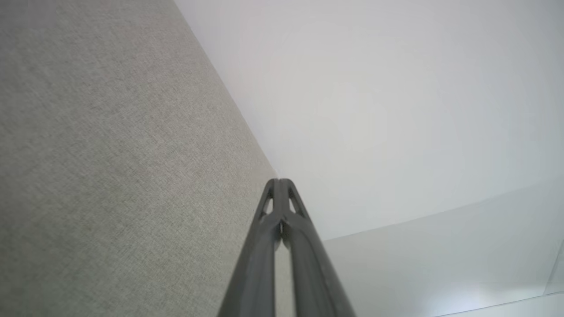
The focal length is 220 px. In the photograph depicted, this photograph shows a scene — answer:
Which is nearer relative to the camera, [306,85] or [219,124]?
[219,124]

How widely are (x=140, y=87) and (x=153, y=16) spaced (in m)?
0.138

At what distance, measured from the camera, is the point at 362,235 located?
0.861m

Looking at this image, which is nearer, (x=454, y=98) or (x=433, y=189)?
(x=454, y=98)

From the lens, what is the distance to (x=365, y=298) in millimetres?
1093

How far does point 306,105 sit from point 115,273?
53.4 cm

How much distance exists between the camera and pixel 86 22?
0.599 feet

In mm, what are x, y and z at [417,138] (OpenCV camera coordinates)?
(391, -38, 620)

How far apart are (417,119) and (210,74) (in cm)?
54.0

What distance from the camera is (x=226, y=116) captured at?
36.3 cm

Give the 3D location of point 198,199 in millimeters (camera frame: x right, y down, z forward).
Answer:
(-85, 50, 226)

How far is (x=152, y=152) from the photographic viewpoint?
0.641 feet

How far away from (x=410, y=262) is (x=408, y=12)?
95.5 cm

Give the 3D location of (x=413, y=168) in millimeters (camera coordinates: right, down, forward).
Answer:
(418, 54, 680)

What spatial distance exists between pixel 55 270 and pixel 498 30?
0.735 meters

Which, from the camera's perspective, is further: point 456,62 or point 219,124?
point 456,62

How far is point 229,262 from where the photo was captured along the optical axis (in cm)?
23.6

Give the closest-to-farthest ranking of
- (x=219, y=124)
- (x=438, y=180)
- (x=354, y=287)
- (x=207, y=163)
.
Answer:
(x=207, y=163), (x=219, y=124), (x=438, y=180), (x=354, y=287)

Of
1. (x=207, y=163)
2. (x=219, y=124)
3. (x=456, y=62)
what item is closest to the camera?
(x=207, y=163)

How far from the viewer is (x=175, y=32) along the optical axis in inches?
12.63

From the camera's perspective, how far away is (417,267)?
94.2 cm

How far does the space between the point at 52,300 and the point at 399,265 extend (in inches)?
44.68

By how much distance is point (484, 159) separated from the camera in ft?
2.068
